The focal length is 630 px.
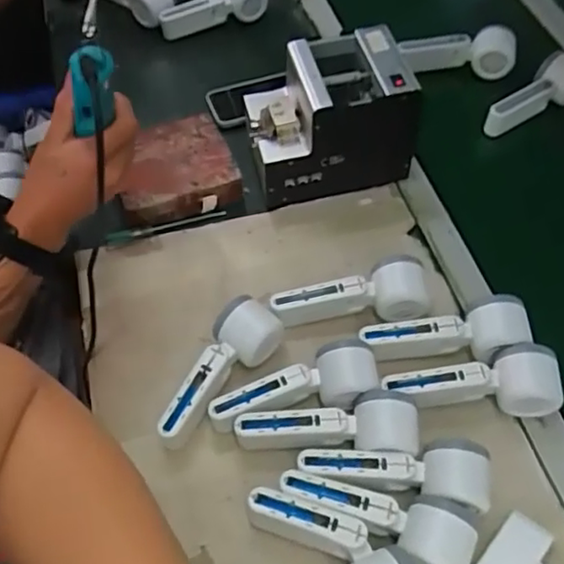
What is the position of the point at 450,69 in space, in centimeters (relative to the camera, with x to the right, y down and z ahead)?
(23.2, -29.3, 87.9)

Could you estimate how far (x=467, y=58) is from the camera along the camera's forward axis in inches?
34.06

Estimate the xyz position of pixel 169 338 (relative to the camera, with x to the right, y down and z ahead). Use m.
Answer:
(-0.121, 0.061, 0.679)

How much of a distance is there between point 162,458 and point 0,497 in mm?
318

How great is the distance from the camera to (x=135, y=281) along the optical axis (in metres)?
0.712

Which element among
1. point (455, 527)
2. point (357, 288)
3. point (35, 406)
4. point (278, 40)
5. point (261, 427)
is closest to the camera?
point (35, 406)

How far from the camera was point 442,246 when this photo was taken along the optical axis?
0.765 metres

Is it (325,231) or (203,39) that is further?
(203,39)

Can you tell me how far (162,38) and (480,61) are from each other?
45.1cm

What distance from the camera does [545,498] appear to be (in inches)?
22.46

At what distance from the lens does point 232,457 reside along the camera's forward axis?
0.598m

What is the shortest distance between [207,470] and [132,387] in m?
0.126

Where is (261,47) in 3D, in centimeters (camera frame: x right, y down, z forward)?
(-3.1, -34.6, 93.3)

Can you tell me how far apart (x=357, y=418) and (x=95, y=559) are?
32.3 centimetres

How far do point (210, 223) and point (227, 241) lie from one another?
3.8 cm

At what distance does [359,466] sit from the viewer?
0.562 meters

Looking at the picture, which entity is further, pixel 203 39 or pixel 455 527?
pixel 203 39

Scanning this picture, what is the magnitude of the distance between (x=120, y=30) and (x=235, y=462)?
0.679m

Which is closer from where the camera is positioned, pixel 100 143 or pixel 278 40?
pixel 100 143

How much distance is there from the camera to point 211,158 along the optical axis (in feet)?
2.507

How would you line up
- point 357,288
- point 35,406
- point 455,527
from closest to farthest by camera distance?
point 35,406
point 455,527
point 357,288

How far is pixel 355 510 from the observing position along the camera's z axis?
53.7 cm

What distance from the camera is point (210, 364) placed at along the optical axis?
0.611 meters
